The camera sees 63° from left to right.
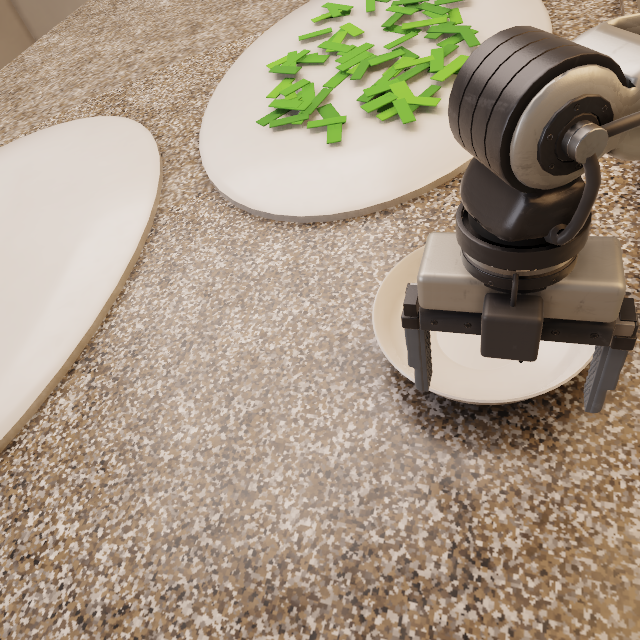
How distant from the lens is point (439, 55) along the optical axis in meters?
0.890

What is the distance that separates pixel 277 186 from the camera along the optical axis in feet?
2.554

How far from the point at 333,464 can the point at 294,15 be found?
110.5 centimetres

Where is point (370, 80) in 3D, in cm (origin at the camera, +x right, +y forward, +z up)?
(8.9, 91.7, 42.4)

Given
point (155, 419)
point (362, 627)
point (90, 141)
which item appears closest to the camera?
point (362, 627)

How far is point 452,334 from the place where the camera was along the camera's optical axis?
0.554 metres

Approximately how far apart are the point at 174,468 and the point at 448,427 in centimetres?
28.0

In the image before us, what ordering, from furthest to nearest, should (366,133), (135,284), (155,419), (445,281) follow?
(366,133), (135,284), (155,419), (445,281)

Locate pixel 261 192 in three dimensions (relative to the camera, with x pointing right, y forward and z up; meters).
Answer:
(-0.088, 0.779, 0.192)

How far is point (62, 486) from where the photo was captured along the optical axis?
55.1 centimetres

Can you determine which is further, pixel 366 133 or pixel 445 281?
pixel 366 133

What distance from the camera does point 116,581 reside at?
0.473m

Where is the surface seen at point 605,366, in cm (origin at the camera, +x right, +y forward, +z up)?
(18.3, 33.3, -3.0)

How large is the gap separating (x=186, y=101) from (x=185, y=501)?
0.876 meters

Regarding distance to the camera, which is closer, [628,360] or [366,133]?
[628,360]

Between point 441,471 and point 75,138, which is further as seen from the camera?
point 75,138

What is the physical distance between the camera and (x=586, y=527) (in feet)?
1.361

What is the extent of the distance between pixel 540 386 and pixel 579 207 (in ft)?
0.911

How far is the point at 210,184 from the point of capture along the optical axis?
864 mm

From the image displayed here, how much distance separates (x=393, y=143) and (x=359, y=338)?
0.349 metres

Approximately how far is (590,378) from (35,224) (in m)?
0.854

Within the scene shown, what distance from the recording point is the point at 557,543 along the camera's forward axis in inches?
16.23

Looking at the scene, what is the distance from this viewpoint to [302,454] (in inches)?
20.15
